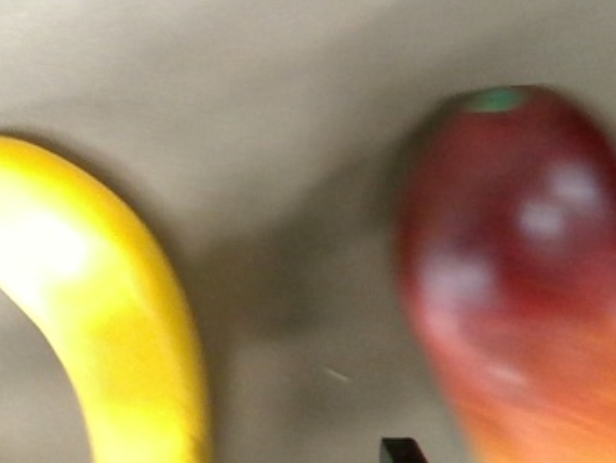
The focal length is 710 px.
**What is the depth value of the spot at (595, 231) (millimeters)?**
Depth: 154 mm.

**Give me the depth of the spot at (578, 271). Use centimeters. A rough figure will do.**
Around 16 cm.

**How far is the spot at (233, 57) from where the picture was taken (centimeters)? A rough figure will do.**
It's 19 cm away.

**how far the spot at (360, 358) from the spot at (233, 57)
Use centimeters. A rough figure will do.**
About 10 cm, straight-line.

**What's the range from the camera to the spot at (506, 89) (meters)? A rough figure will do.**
0.18 m, roughly.

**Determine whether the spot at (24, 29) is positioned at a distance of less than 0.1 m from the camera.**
no

